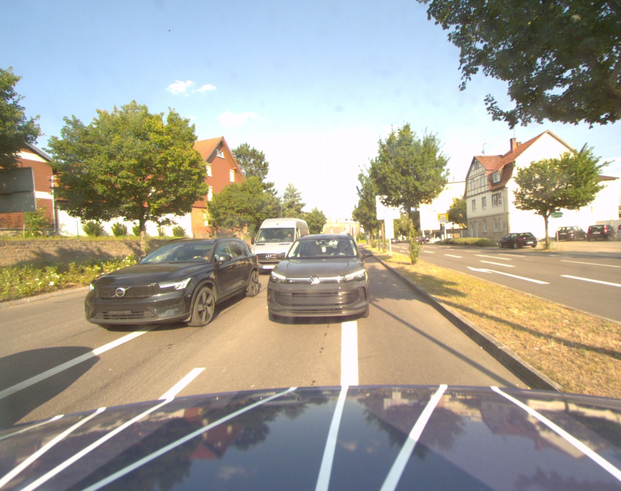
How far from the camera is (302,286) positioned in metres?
4.80

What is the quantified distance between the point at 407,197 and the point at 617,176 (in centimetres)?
8385

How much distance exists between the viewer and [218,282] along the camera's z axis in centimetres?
622

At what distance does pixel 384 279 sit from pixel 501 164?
32805 mm

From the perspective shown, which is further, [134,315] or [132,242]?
[132,242]

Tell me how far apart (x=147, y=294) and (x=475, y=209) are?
42.4 m

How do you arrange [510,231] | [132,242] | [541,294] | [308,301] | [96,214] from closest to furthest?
[308,301] → [541,294] → [96,214] → [132,242] → [510,231]

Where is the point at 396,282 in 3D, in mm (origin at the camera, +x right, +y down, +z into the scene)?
(3092, 1312, 9973)

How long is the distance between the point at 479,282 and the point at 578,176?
52.1 feet

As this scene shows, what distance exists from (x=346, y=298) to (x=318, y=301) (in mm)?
449

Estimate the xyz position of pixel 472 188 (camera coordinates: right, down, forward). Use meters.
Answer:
(23.18, -8.11, 38.54)

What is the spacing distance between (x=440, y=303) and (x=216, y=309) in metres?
4.70

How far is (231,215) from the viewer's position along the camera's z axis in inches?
989

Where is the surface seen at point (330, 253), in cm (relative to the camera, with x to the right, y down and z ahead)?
(61, 20, 780)

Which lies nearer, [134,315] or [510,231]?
[134,315]

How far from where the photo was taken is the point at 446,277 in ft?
31.5

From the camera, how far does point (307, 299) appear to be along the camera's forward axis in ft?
15.2

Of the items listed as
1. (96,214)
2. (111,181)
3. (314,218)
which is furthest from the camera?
(314,218)

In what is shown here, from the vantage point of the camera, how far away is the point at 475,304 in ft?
19.2

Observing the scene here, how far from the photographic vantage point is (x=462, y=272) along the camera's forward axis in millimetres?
11506

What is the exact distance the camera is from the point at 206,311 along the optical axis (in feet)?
18.6

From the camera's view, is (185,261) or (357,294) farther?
(185,261)

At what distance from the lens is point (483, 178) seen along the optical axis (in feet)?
117
